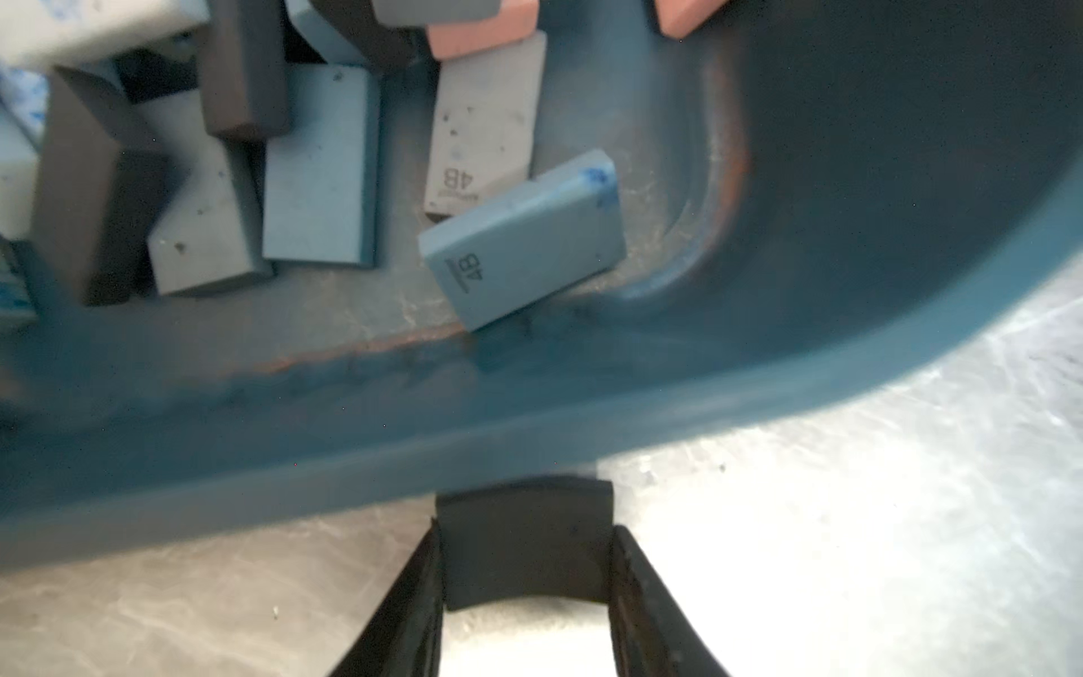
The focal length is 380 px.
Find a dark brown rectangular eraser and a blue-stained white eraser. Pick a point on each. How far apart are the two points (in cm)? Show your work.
Dark brown rectangular eraser: pixel (103, 163), depth ≈ 8.0 cm
Blue-stained white eraser: pixel (543, 236), depth ≈ 8.3 cm
Gap in the image plane ≈ 9.5 cm
Depth gap = 8.3 − 8.0 = 0.3 cm
Straight-line distance = √(gap in the image plane² + depth gap²) = √(9.5² + 0.3²) = 9.5 cm
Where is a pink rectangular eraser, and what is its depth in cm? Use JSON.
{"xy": [453, 38], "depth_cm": 8.3}
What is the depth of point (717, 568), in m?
0.103
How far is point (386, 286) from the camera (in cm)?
10.2
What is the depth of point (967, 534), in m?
0.101
